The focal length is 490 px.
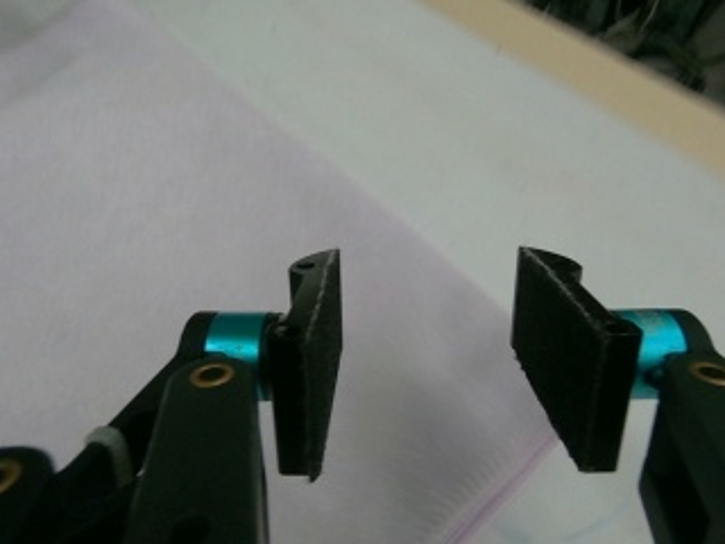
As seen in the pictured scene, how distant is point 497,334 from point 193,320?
139 millimetres

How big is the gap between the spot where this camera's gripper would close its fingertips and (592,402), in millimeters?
46

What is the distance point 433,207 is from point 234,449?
0.19m

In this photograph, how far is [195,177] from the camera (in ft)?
0.81

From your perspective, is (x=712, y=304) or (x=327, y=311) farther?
(x=712, y=304)

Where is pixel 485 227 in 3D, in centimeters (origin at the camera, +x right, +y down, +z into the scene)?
(5.7, -2.0, 22.5)

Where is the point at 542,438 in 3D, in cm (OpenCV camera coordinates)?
(6.4, 6.0, 17.4)

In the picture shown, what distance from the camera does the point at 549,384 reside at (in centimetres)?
9.1

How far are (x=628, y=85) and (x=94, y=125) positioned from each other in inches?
12.52

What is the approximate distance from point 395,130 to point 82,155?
16.5cm

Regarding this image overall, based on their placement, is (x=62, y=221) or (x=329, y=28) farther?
(x=329, y=28)

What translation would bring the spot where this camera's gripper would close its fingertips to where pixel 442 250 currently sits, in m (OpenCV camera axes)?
(0.024, -0.016, 0.107)

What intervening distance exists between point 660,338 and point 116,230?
22.7 cm

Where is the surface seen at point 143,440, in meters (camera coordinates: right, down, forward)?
(-0.030, 0.024, 0.069)

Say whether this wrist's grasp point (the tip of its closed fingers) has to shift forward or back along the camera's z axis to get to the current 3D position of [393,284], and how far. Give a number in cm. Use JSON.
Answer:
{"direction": "forward", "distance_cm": 9.8}

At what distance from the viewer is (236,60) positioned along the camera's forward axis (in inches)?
11.87

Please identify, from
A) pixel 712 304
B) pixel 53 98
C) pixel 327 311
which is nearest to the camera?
pixel 327 311

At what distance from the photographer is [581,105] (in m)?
0.27

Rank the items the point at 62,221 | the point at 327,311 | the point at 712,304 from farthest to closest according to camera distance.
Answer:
the point at 62,221 > the point at 712,304 > the point at 327,311

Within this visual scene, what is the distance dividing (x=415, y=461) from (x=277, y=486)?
0.158ft

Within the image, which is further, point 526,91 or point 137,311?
point 526,91

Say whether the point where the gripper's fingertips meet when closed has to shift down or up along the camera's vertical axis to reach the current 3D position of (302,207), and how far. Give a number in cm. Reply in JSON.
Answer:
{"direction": "up", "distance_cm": 3.7}

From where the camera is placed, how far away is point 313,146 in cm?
25.7

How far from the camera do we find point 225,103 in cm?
27.9

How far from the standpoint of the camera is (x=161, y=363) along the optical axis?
0.639 feet

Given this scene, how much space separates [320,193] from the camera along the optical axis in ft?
0.78

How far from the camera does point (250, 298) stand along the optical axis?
209 mm
